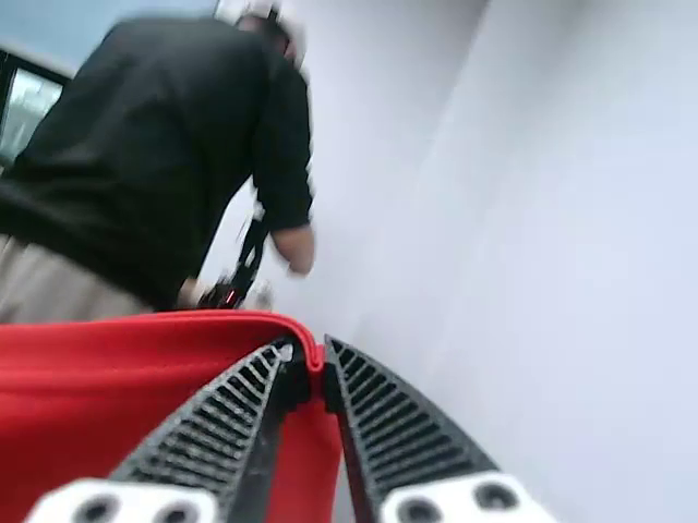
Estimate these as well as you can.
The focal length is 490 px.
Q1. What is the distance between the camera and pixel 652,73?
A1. About 0.664 metres from the camera.

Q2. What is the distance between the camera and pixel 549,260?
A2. About 0.728 metres from the camera.

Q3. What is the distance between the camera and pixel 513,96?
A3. About 0.956 metres from the camera.

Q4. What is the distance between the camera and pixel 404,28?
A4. About 1.603 metres from the camera.

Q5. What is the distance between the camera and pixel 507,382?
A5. About 0.720 metres from the camera.

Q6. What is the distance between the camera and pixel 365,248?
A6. About 1.561 metres from the camera.

